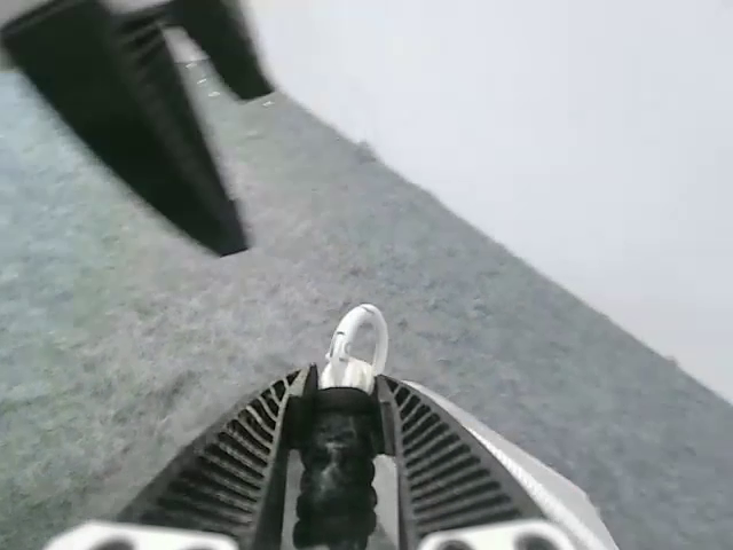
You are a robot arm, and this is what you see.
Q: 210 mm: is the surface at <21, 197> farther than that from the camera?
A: Yes
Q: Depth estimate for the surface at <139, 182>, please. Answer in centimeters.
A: That's 12.3 cm.
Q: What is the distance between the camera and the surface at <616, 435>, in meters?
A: Roughly 0.387 m from the viewpoint.
